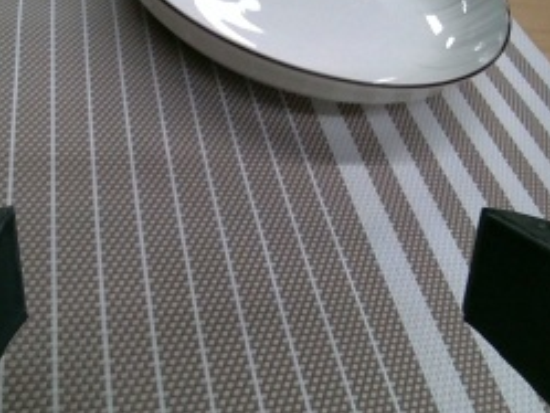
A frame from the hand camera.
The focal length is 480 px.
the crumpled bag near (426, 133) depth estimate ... Can't see any crumpled bag
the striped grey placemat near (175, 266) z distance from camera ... 141 mm
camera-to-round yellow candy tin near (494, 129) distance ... Not in the image
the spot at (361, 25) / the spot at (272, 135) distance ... 98 mm
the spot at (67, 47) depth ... 177 mm
